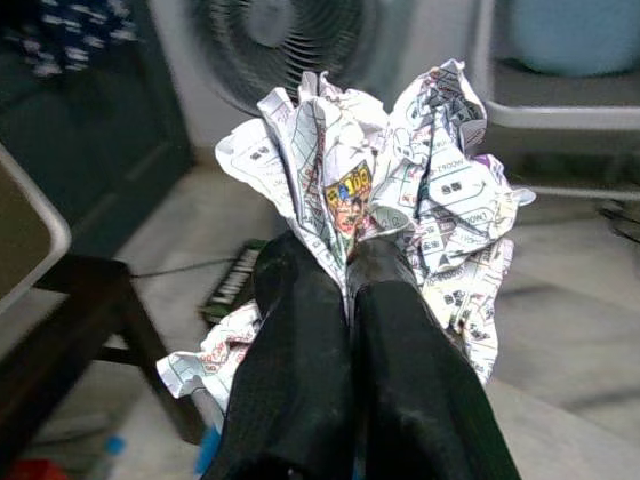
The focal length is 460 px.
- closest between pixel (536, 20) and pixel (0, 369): pixel (0, 369)
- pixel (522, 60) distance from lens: 101.0 cm
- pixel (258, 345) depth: 6.4 cm
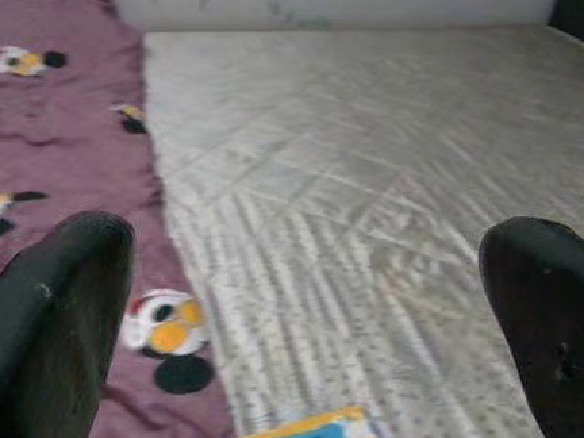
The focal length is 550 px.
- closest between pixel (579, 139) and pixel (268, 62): pixel (579, 139)
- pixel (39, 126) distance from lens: 82.1 cm
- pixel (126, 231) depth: 9.9 cm
